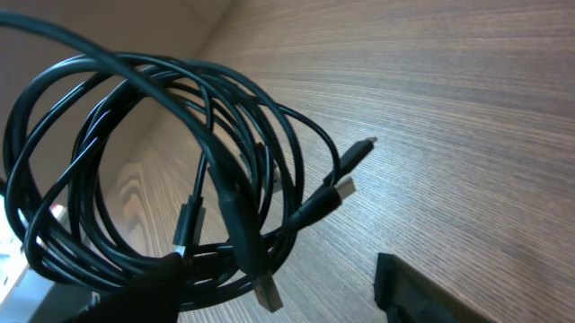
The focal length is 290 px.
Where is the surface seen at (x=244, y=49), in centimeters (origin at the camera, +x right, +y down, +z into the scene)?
(-8.6, -24.0, 62.9)

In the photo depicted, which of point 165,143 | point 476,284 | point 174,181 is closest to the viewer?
point 476,284

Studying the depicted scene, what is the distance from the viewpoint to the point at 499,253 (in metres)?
0.186

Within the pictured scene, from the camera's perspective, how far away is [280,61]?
1.628 ft

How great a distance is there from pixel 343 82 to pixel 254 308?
277 mm

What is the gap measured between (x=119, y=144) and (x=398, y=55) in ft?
2.591

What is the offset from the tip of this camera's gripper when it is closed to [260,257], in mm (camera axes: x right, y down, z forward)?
(-8, 0, 9)

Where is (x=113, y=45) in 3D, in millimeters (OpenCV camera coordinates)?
(-447, -303, 756)

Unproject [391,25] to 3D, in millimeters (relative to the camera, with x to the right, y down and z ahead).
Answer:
(129, -164, 350)

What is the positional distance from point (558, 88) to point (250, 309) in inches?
12.76

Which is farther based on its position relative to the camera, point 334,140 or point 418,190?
point 334,140

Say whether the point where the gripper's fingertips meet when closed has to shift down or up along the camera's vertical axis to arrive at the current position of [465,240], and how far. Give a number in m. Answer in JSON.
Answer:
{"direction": "down", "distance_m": 0.020}

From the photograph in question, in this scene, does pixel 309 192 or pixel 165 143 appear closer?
pixel 309 192

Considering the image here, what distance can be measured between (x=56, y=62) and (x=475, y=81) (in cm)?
87.7

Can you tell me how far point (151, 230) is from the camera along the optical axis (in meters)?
0.543

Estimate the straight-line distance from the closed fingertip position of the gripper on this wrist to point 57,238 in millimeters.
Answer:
100

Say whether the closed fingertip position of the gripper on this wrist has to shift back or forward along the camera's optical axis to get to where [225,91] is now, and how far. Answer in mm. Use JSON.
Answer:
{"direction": "forward", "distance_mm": 33}

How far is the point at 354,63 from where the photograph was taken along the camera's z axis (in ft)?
1.197

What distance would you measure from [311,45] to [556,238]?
38.2 centimetres

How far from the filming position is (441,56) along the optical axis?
283 millimetres

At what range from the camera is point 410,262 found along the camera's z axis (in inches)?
8.61

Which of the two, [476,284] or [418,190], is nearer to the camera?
[476,284]

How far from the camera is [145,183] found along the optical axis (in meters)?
0.670

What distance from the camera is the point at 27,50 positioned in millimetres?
676

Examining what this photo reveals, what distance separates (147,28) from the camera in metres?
0.785

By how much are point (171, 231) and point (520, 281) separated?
18.18 inches

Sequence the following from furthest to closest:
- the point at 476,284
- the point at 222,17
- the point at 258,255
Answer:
the point at 222,17 > the point at 476,284 > the point at 258,255
